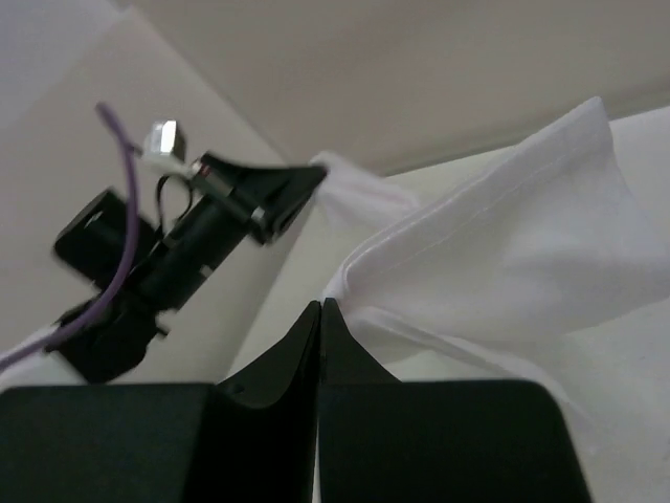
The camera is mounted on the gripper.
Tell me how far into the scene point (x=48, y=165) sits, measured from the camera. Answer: 71.4 cm.
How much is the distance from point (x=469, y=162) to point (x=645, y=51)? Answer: 27.1 cm.
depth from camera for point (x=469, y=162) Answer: 70.9 cm.
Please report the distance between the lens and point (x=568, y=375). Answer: 40.9 cm.
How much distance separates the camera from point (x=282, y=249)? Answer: 97.3 cm.
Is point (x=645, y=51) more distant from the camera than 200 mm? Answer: Yes.
